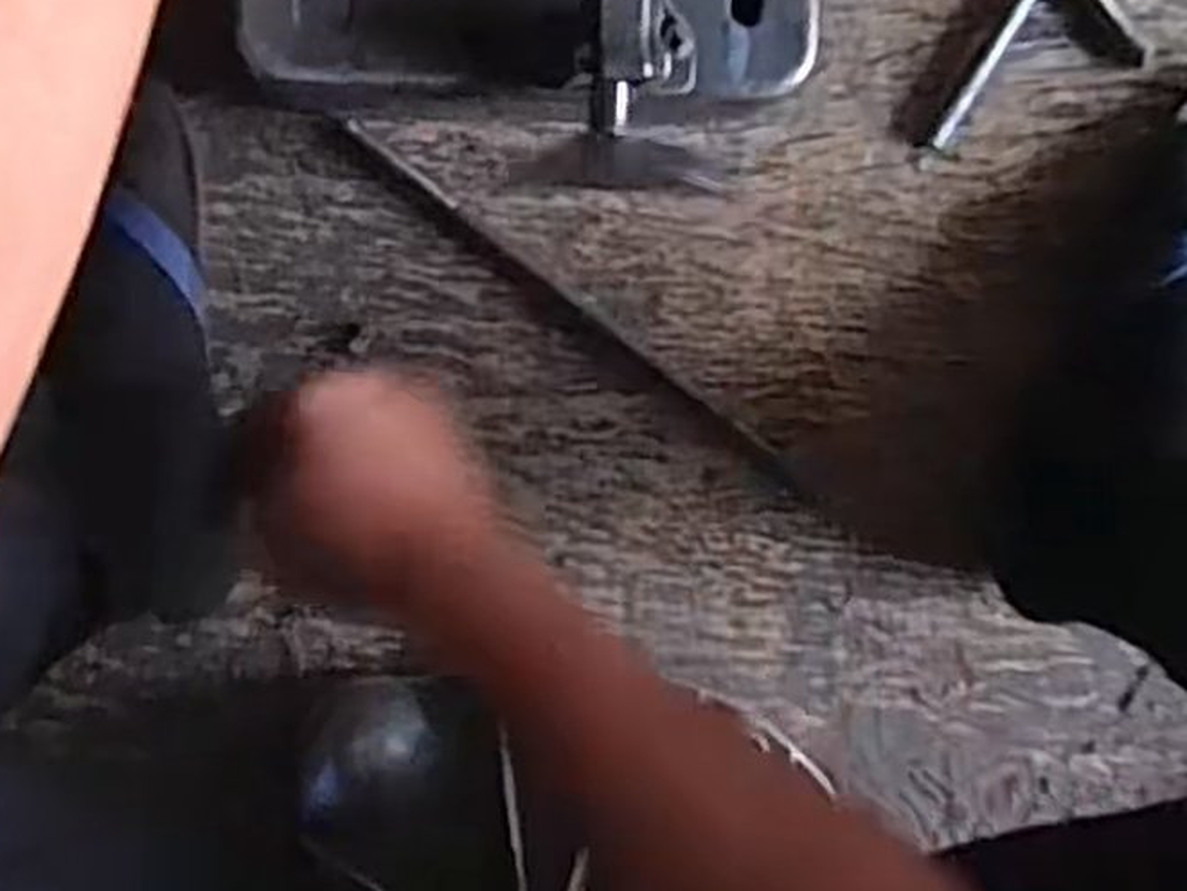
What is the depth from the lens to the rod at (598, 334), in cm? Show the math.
Edges: (325, 119), (814, 499)
Physical span across the view ≈ 30.4 cm
Apparent span = √((814 - 325)² + (499 - 119)²) = 619 px
Focal length ≈ 1340 px
Distance = focal length × physical span / apparent span = 1340 × 30.4 / 619 = 65.8 cm
